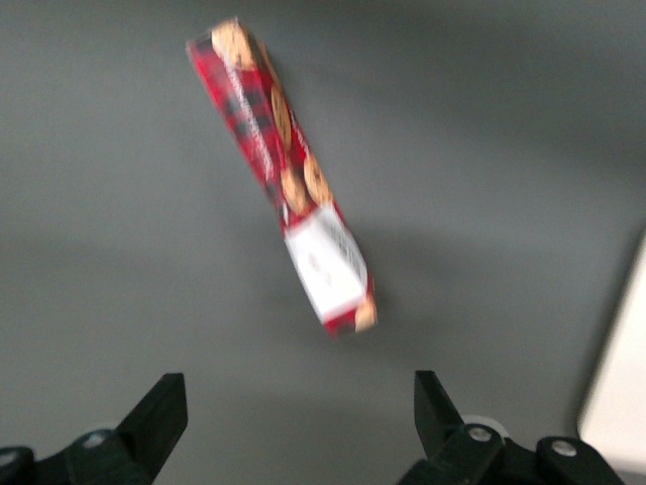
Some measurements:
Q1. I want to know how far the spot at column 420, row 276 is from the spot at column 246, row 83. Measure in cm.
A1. 23.2 centimeters

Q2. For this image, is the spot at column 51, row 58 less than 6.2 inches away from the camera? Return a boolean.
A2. False

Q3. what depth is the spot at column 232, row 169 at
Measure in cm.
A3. 36.0 centimeters

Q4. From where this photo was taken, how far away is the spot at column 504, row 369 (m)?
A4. 0.402 meters

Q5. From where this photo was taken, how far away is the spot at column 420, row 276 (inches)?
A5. 15.0 inches

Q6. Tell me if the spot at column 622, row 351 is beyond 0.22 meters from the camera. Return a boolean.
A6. True

